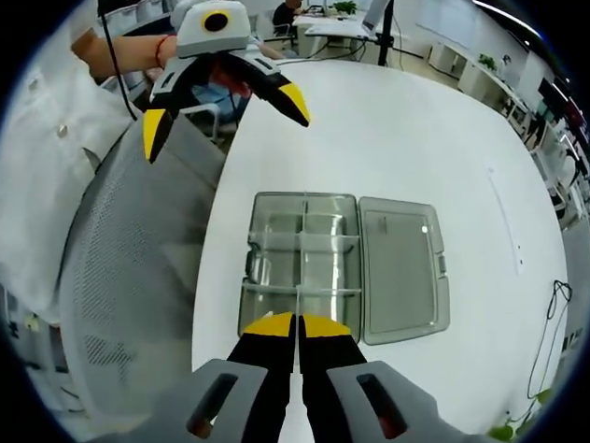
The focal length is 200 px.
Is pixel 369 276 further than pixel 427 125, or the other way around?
pixel 427 125

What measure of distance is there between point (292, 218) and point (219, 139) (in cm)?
88.0

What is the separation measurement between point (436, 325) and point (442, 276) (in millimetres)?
60

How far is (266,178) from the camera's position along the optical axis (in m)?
0.288

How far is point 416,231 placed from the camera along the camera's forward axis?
0.702 ft

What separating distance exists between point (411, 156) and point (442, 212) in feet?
0.385

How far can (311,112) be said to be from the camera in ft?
1.176

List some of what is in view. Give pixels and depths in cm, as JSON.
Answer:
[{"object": "grey chair", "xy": [138, 278], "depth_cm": 18.1}, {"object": "box", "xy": [247, 278], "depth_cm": 18.3}]

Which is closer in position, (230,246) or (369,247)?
(369,247)

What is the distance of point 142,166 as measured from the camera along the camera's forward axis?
0.195 meters

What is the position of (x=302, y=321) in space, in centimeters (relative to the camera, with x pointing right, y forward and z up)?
(0.4, 10.0, -5.6)

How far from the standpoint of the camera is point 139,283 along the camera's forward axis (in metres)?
0.181

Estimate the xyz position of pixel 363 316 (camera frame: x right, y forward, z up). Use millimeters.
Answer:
(65, 164, -90)

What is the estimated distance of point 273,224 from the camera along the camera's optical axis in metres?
0.253

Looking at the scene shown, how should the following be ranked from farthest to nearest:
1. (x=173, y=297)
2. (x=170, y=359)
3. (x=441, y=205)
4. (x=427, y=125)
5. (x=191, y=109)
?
(x=191, y=109) → (x=427, y=125) → (x=441, y=205) → (x=173, y=297) → (x=170, y=359)

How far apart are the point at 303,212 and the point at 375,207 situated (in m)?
0.090

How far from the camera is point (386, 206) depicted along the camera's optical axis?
222mm

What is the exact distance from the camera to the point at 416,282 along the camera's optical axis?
19.1cm
